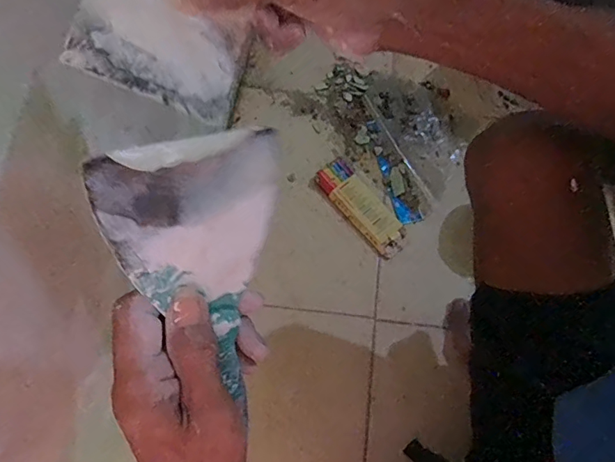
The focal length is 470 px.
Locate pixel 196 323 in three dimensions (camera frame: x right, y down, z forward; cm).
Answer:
(-5.4, 4.6, 23.3)

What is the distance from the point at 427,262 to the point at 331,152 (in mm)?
249

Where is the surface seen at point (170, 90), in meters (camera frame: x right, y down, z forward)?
(-0.069, -0.071, 0.248)

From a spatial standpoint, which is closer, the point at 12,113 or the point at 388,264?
the point at 12,113

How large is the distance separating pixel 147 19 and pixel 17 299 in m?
0.191

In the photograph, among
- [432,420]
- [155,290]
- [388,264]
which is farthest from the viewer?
[388,264]

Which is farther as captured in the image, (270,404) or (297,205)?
(297,205)

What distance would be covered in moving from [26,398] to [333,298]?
467mm

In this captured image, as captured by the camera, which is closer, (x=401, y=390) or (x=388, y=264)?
(x=401, y=390)

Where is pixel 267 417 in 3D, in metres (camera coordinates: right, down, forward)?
(-0.053, 0.261, 0.650)

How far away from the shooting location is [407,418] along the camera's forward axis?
0.656 meters

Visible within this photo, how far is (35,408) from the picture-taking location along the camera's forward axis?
0.334m

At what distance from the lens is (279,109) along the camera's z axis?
0.852 m

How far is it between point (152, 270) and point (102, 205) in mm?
40

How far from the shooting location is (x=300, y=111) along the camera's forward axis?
84.8 centimetres

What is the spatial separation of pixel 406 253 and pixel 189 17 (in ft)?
1.846

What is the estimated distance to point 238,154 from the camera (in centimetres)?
23.5

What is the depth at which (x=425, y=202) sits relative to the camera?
30.47 inches

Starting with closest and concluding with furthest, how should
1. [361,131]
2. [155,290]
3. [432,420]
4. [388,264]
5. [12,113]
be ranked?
1. [155,290]
2. [12,113]
3. [432,420]
4. [388,264]
5. [361,131]

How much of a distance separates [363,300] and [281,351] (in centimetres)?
14.7

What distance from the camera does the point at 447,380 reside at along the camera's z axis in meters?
0.677

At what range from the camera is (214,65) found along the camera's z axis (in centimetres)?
26.1

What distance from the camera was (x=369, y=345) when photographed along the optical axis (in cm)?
70.1
